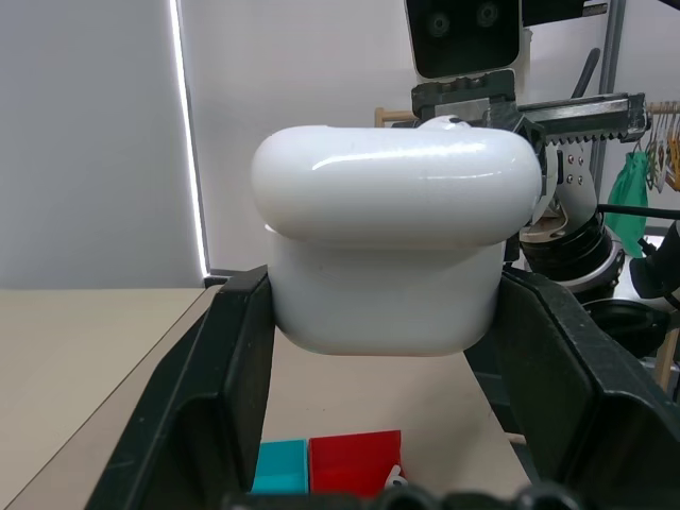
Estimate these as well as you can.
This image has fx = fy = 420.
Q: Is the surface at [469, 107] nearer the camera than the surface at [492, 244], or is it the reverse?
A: the surface at [492, 244]
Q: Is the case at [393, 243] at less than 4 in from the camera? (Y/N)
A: Y
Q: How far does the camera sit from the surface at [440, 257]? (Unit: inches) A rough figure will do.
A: 3 in
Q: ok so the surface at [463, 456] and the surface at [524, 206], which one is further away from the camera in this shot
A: the surface at [463, 456]
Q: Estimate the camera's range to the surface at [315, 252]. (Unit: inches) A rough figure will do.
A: 3 in
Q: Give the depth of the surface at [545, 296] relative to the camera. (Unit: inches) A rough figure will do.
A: 3 in
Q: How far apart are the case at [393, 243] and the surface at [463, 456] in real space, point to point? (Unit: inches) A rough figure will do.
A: 13 in
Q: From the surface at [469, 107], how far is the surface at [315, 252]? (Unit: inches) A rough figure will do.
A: 4 in
